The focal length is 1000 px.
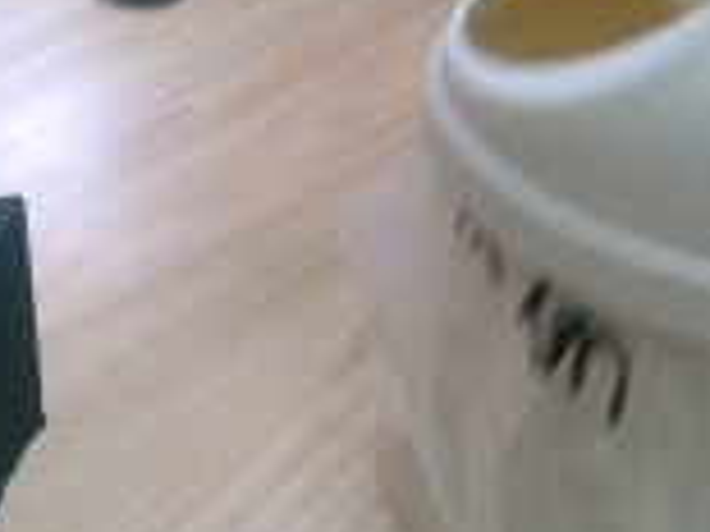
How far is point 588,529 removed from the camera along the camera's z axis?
205 millimetres

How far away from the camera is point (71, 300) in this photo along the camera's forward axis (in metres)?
0.339

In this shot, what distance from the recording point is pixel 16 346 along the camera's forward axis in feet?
0.302

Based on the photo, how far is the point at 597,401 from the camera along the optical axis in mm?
195

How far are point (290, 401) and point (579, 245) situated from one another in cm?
15.5

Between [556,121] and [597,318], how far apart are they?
0.038m

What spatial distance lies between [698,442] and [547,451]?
29 millimetres

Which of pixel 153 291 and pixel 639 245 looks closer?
pixel 639 245

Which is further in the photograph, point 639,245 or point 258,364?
point 258,364

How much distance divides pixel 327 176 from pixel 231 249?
0.062m

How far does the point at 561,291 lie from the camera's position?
0.619ft

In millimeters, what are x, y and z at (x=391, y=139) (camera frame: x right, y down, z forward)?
(16, -56, 435)

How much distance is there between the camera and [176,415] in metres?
0.307

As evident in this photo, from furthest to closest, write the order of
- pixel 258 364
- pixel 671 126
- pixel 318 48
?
pixel 318 48 > pixel 258 364 > pixel 671 126

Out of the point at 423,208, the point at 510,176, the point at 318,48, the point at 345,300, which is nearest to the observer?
the point at 510,176

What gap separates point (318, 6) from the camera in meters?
0.525

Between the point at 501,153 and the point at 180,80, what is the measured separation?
291 mm

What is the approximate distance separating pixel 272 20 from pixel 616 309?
14.29 inches

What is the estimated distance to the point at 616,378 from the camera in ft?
0.629

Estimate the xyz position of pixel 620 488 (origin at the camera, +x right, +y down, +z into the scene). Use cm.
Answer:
(5.2, 4.3, 20.0)

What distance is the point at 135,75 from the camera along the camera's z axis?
452 mm

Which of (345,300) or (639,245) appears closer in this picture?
(639,245)

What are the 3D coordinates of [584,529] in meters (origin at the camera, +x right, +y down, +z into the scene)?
(0.046, 0.052, 0.205)
